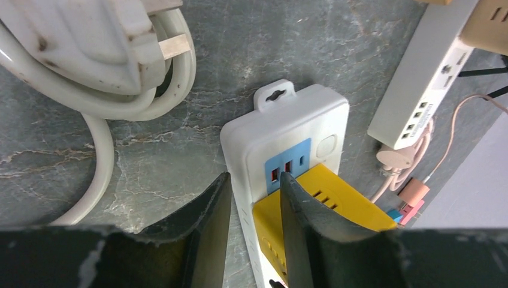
Operator: Lateral shift needed to align the end effector with the white power strip at [436, 55]?
A) right: 6 inches B) left: 6 inches
Robot: A) right: 6 inches
Operator: Determine if the end effector, advanced 9.5 inches along its pointing direction, would still be short of the white power strip at [436, 55].
A) Yes B) No
Robot: B) No
